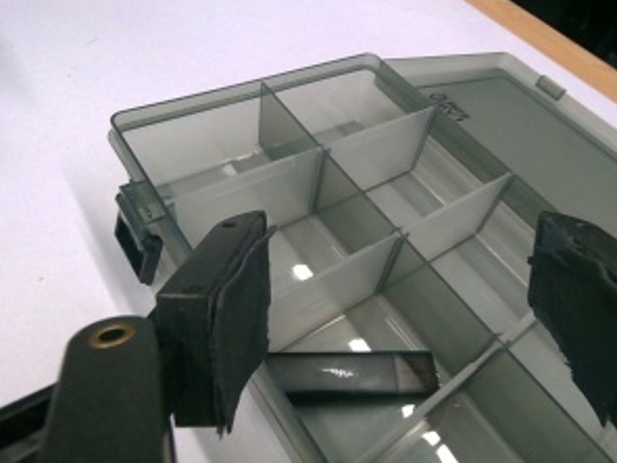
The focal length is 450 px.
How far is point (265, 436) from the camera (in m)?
0.145
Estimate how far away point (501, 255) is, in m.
0.212
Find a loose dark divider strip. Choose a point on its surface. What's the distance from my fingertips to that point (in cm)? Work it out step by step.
Where the fingertips would meet: pixel (397, 239), depth: about 11.2 cm
Loose dark divider strip: pixel (349, 372), depth: about 15.7 cm
Ahead = object depth - fingertip depth = 15.7 - 11.2 = 4.5 cm
Right of the fingertips: about -1.3 cm
Down from the fingertips: about 4.9 cm
Straight-line distance = sqrt(ahead^2 + right^2 + down^2) = sqrt(4.5^2 + (-1.3)^2 + 4.9^2) = 6.8 cm
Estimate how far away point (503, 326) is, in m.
0.189
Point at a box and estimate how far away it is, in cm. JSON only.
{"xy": [338, 186], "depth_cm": 17.8}
